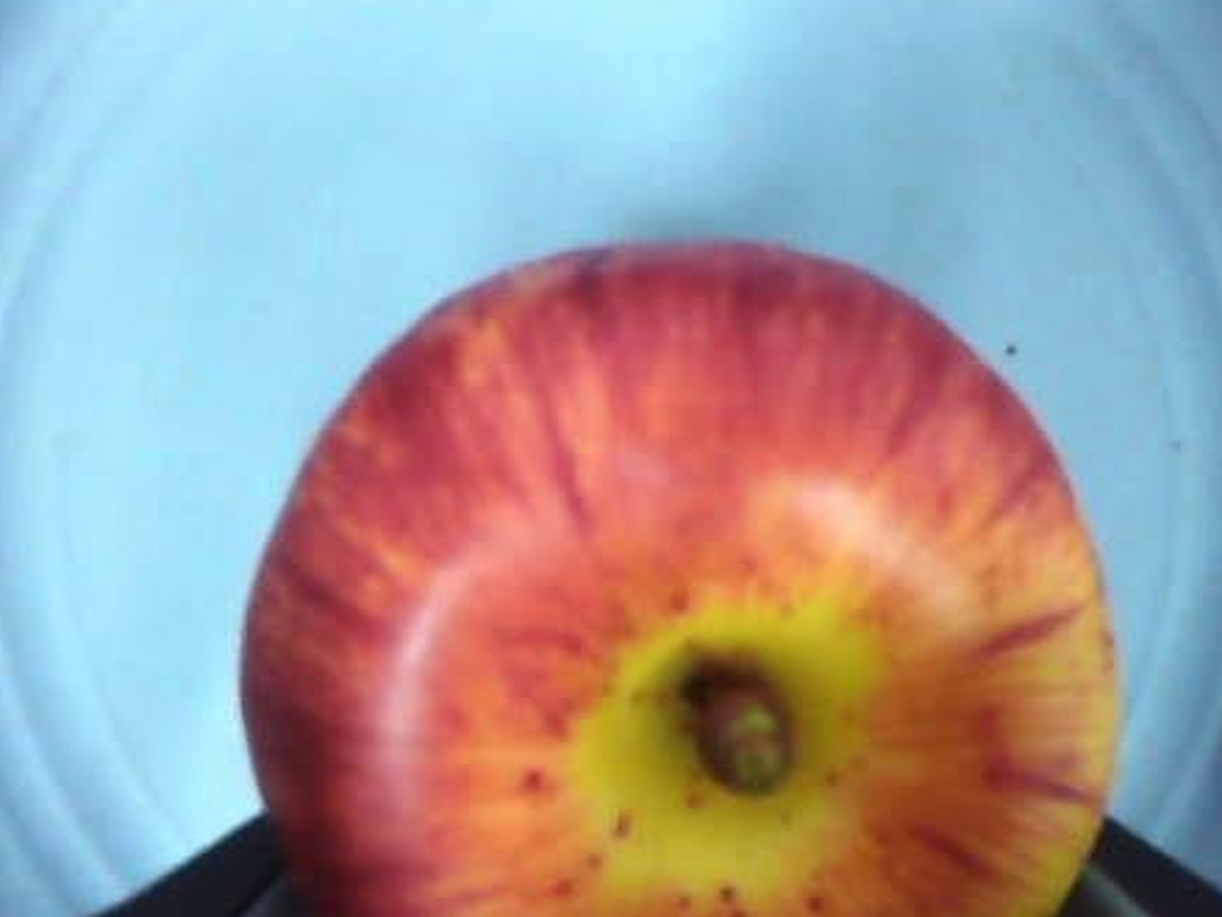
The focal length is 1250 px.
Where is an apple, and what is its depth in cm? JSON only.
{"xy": [684, 687], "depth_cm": 8.3}
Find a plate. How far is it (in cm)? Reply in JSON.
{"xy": [148, 145], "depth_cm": 15.3}
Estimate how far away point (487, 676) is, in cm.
8.1
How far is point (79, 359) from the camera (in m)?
0.153
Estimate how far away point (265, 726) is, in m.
0.087
